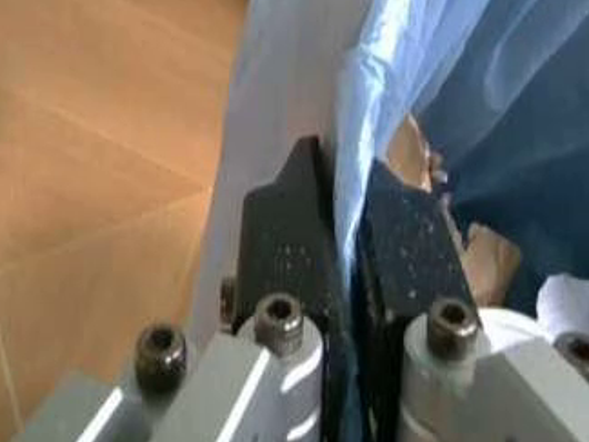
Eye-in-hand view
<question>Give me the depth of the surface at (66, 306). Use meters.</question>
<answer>0.445 meters</answer>
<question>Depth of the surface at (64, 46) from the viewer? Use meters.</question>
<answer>0.549 meters</answer>
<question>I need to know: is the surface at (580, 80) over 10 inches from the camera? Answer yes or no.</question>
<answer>No</answer>
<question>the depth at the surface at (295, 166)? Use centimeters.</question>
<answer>11.8 centimeters</answer>
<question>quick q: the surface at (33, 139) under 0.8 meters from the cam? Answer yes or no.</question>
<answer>Yes</answer>
